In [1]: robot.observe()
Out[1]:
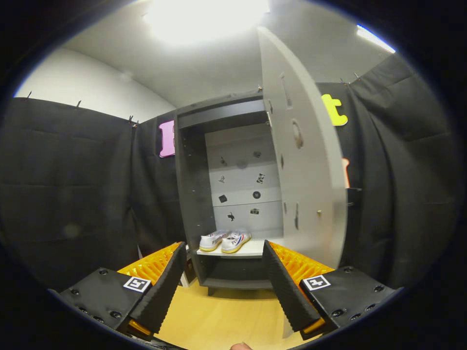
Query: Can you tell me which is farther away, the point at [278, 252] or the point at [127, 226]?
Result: The point at [127, 226] sits farther back.
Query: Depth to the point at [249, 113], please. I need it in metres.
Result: Approximately 0.537 metres.
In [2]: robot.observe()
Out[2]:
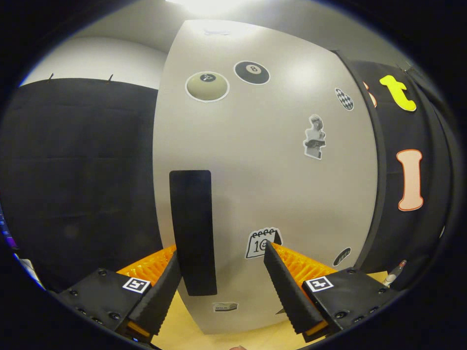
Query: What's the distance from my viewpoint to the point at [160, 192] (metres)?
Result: Around 0.133 metres.
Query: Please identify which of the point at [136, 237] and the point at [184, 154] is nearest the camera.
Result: The point at [184, 154] is closer.
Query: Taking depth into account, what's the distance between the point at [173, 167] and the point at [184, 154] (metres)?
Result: Looks like 0.016 metres.
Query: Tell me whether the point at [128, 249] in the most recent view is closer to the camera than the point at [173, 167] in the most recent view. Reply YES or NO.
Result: NO
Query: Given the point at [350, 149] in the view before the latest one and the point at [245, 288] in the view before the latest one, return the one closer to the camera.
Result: The point at [245, 288] in the view before the latest one is closest.
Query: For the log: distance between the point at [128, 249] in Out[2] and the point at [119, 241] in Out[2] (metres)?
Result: About 0.076 metres apart.
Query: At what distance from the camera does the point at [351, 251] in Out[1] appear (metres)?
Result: It's roughly 0.626 metres from the lens.
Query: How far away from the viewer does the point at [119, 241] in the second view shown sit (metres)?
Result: Around 0.655 metres.
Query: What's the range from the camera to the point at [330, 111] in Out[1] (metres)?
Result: Around 0.713 metres.
